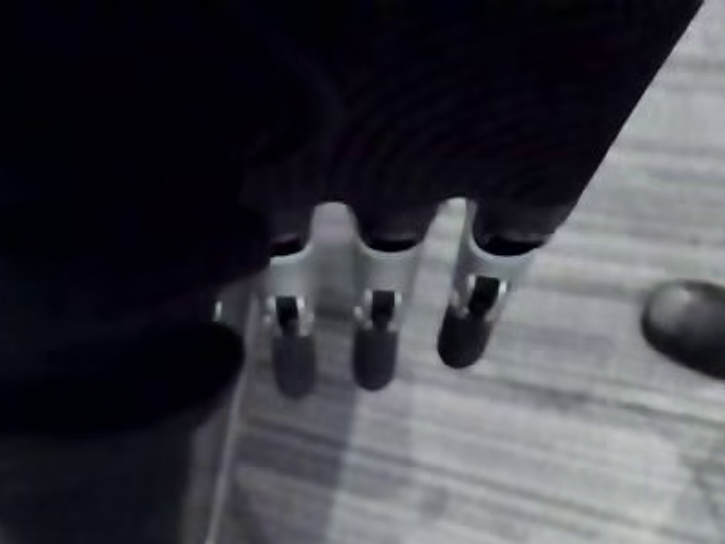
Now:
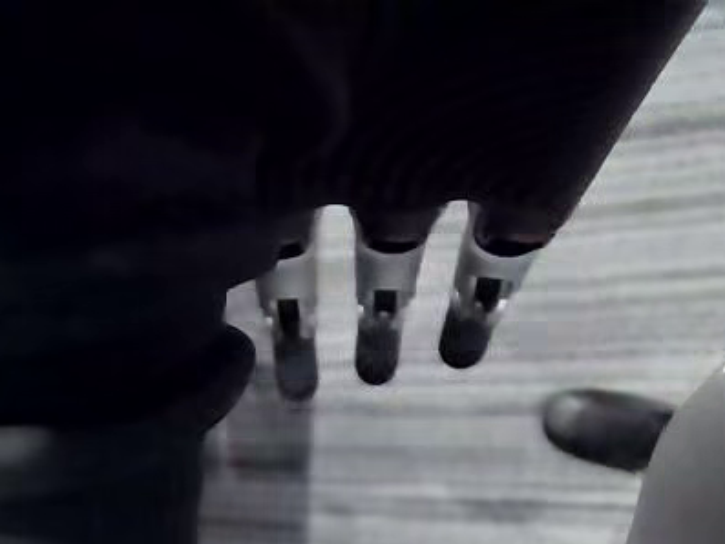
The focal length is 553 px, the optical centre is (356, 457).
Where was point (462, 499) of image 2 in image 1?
[533, 385]
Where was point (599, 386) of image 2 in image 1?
[719, 281]
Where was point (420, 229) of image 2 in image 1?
on the gripper
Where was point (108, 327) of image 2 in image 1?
on the gripper
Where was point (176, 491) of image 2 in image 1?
on the gripper
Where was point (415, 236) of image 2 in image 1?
on the gripper
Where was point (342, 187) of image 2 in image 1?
on the gripper
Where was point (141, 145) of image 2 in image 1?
on the gripper
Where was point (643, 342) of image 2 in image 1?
out of view
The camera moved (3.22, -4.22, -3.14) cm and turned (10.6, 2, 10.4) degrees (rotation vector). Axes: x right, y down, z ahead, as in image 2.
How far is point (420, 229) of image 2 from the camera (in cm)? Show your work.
Match in image 1: it moves with the camera, so can't triangulate
Estimated depth ≈ 8.7 cm
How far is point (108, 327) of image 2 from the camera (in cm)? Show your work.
Match in image 1: it moves with the camera, so can't triangulate
Estimated depth ≈ 4.9 cm
